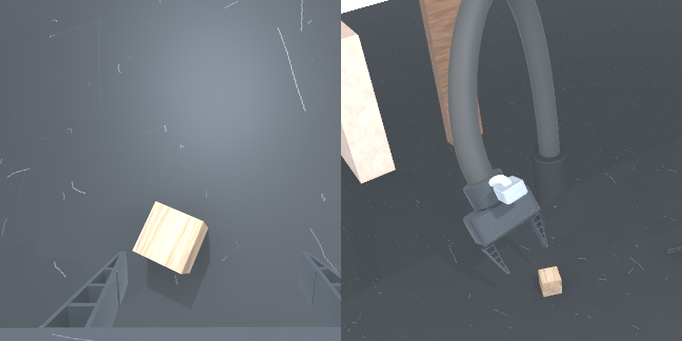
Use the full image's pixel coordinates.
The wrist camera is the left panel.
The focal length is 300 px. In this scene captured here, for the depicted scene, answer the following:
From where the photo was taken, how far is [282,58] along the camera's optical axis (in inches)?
9.61

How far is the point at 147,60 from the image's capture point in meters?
0.272

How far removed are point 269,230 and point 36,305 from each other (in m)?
0.177

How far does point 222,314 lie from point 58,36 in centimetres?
29.2

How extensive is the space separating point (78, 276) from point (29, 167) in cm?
10.3

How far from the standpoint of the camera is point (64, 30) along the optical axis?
0.305 meters

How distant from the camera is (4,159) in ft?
0.887

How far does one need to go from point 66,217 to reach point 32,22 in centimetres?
21.4

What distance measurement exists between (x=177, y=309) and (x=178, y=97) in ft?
0.541

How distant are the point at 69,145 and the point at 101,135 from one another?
0.096ft

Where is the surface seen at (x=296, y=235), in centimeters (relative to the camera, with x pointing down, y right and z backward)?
(4.5, 8.8, -20.0)

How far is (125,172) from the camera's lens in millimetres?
242

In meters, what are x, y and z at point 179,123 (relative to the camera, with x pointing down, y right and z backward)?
(-0.039, 0.008, -0.246)

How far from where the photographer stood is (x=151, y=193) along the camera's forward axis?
0.760 feet

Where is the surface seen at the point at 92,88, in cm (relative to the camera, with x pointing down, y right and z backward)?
(-7.4, -7.0, -27.5)

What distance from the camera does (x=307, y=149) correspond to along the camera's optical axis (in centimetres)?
21.6

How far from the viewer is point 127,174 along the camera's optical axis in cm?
24.1

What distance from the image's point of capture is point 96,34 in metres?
0.294
